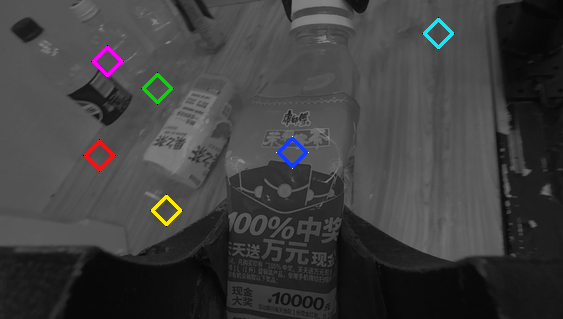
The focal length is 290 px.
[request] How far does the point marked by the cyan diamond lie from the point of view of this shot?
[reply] Depth: 18.6 inches.
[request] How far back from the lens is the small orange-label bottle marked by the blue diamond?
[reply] About 3.9 inches.
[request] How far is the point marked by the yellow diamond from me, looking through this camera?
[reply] About 17.3 inches.
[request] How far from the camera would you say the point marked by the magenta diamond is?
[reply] 19.3 inches, roughly.
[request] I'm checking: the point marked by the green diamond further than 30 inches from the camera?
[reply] no
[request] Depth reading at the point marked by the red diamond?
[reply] 22.0 inches from the camera.
